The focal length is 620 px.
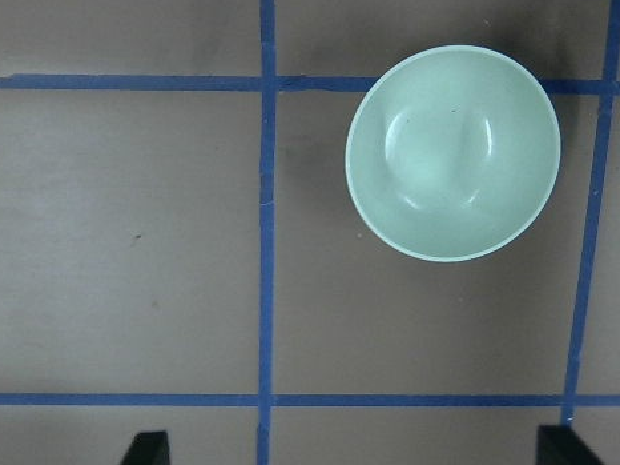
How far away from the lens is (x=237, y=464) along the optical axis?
496mm

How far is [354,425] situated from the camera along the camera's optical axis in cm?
49.1

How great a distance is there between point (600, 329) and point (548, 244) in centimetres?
8.2

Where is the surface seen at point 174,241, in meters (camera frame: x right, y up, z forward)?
(-0.099, -0.007, 0.452)

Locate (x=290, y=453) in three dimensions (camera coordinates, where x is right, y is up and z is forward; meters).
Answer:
(-0.015, -0.175, 0.495)

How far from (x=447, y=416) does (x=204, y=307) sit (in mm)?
209

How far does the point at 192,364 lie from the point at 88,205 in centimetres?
14.2

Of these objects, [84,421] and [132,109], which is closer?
[132,109]

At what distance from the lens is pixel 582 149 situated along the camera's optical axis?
444mm

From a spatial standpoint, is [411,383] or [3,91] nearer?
[3,91]

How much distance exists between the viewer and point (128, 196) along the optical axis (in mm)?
443

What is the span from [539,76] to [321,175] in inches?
6.57

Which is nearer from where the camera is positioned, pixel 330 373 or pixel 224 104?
pixel 224 104

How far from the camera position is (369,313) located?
1.541 feet

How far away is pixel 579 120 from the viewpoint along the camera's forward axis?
43.9cm

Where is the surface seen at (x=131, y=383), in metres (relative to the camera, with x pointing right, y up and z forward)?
(-0.138, -0.116, 0.477)

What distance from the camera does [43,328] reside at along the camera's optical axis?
18.29 inches

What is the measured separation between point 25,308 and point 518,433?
0.393 m

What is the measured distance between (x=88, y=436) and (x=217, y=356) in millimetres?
123

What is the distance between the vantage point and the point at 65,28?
41.5 centimetres

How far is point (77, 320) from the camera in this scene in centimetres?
46.4
